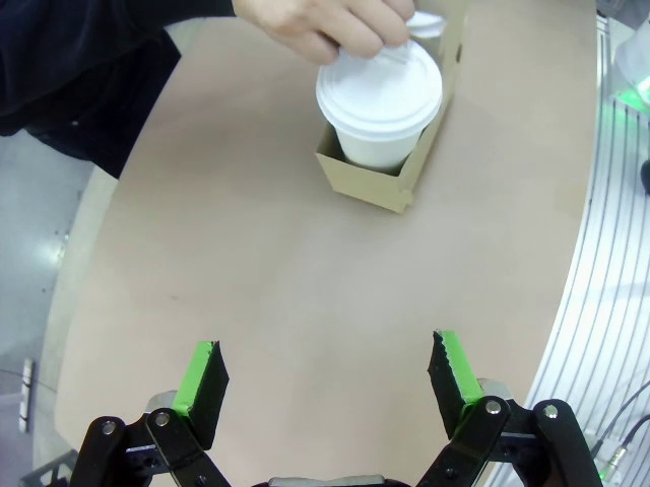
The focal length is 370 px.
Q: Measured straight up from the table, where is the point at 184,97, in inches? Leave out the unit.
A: 0.0
